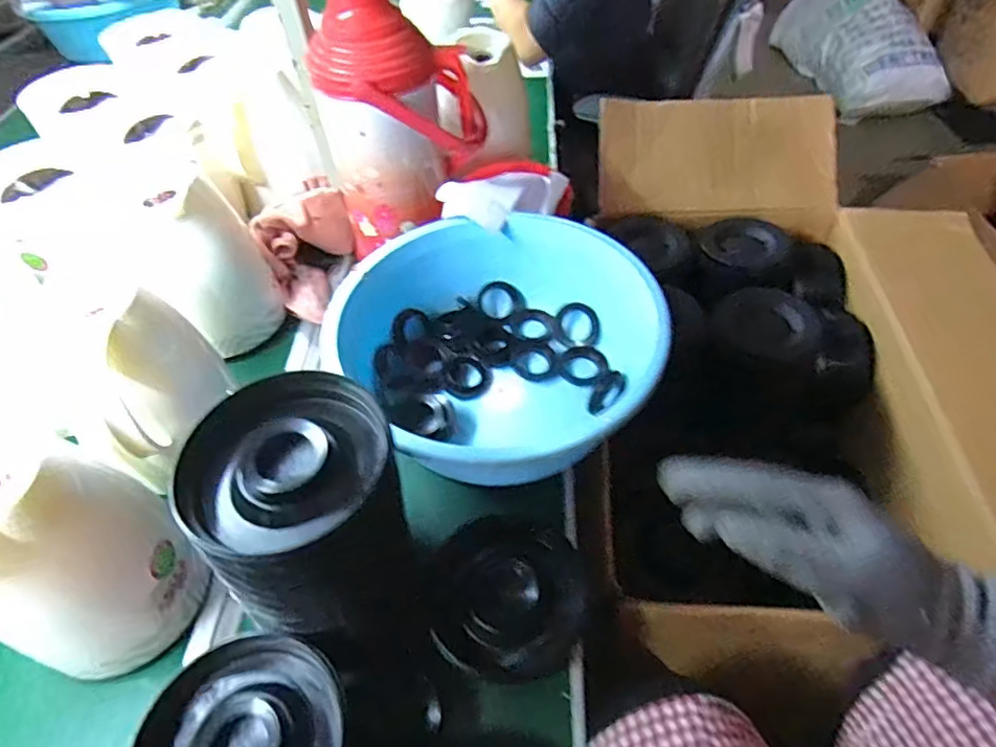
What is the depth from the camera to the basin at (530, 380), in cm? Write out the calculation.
Edge pixels: (321, 348), (670, 348)
True size parallel to the image plane ≈ 41.7 cm
Size in the image = 670 - 321 = 349 px
Focal length ≈ 580 px
Depth = focal length · true size / size in the image = 580 · 41.7 / 349 = 69.3 cm
